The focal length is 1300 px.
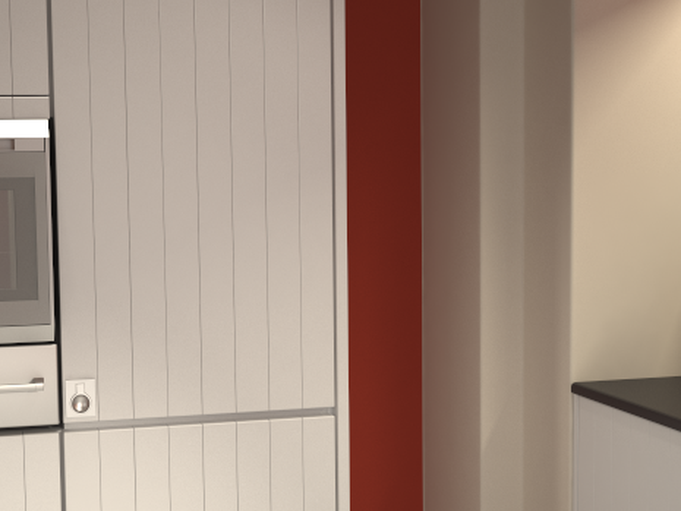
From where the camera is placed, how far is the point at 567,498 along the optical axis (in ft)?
10.5

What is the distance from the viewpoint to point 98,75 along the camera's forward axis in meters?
2.75

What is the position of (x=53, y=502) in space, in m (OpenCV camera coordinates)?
(-0.62, 0.54, 2.78)

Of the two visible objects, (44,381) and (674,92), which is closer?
(44,381)

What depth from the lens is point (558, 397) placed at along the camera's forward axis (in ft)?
10.6

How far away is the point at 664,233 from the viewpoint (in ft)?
10.5

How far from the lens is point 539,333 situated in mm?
3314

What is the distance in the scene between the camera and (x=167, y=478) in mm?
2852

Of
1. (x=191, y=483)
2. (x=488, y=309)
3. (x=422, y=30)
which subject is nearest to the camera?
(x=191, y=483)

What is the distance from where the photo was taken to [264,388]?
2.90 m

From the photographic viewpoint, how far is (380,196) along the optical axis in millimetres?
3727

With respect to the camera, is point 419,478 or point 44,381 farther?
point 419,478

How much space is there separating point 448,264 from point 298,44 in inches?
37.0

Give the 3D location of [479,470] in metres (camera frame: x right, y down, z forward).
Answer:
(0.36, 0.56, 3.41)

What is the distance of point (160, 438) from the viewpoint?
2.84 m

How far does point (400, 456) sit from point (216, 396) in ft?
3.49

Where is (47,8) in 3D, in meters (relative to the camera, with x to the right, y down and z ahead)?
(-0.63, -0.53, 2.75)

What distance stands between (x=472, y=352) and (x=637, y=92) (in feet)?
2.59

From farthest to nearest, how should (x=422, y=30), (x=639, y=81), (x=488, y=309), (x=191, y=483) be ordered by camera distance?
(x=422, y=30)
(x=488, y=309)
(x=639, y=81)
(x=191, y=483)

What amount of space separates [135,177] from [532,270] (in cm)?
110

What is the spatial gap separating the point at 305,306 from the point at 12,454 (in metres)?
0.72

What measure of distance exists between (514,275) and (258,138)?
0.88 metres

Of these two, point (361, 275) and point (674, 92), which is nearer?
point (674, 92)
